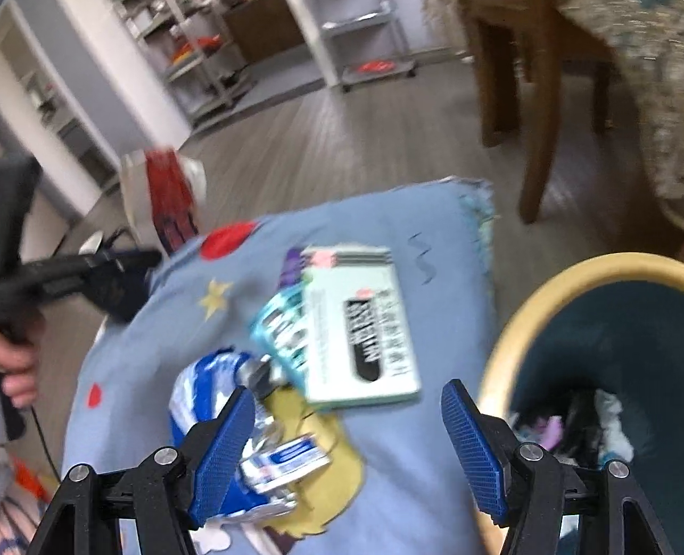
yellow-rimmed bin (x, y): (514, 327)
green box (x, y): (363, 322)
